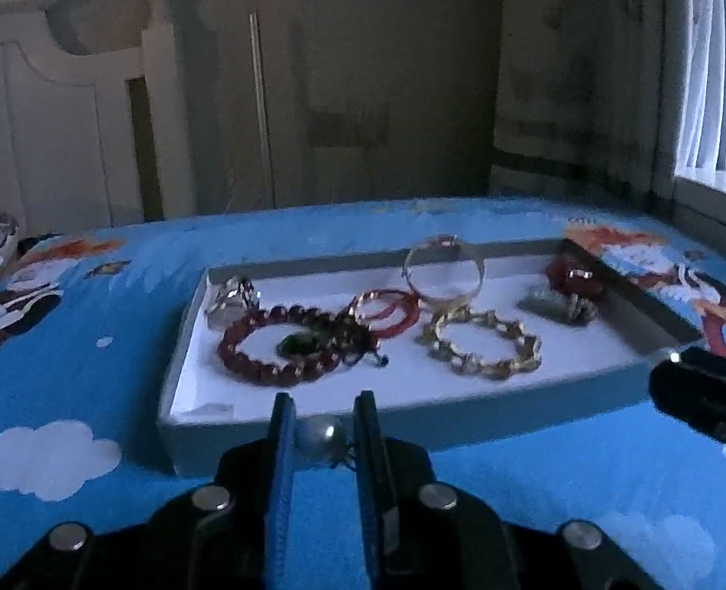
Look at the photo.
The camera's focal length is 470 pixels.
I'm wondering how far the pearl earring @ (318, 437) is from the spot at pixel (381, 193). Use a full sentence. A string stretched from the spot at pixel (381, 193) to the pearl earring @ (318, 437) would measure 38.9 in.
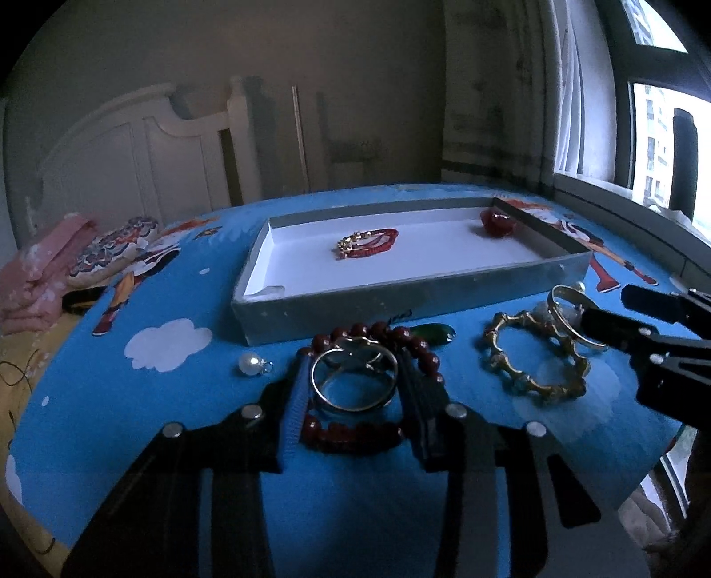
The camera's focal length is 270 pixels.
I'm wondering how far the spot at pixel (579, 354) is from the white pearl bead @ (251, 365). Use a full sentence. A string stretched from the white pearl bead @ (251, 365) to the spot at pixel (579, 354) would measure 7.9 in.
